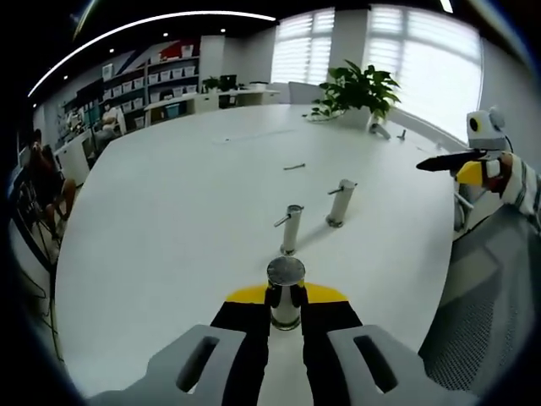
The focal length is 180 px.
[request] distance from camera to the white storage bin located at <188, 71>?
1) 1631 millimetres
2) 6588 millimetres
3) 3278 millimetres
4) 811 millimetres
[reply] 3
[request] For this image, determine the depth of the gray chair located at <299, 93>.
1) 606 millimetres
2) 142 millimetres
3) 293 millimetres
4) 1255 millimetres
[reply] 4
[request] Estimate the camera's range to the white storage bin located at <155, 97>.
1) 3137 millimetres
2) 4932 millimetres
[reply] 1
